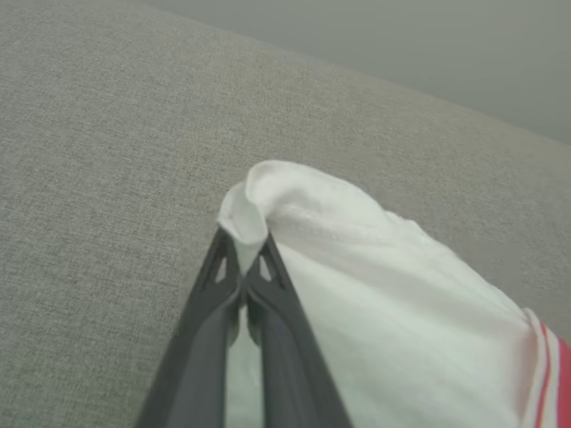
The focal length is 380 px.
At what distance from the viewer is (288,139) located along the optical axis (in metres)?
0.248

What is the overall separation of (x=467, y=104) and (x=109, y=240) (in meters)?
0.645

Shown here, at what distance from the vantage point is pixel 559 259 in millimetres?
263

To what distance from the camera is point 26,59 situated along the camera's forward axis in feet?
0.717

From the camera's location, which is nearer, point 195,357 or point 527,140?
point 195,357

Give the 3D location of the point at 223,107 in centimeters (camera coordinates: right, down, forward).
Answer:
(-4.2, -7.3, 24.7)

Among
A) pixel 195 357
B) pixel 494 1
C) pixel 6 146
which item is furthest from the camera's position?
pixel 494 1

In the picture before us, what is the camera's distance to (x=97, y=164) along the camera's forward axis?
18.1 cm

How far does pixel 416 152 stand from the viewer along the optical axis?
0.954 ft

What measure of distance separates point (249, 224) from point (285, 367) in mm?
33

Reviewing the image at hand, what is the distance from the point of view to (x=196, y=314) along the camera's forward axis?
2.75 inches

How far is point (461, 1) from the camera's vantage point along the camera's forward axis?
539 millimetres

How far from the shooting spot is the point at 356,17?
1.832 ft

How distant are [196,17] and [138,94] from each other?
0.409 metres

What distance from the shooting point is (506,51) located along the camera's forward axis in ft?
1.925

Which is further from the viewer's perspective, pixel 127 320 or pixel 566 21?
pixel 566 21

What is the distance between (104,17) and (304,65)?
17.8 centimetres

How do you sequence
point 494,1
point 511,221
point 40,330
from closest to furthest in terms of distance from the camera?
point 40,330, point 511,221, point 494,1

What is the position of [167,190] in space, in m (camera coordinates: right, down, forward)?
(-0.061, -0.013, 0.186)

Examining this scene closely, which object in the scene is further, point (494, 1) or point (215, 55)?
point (494, 1)

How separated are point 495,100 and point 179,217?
2.073 feet

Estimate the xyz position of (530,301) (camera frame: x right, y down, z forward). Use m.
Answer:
(0.135, 0.049, 0.226)
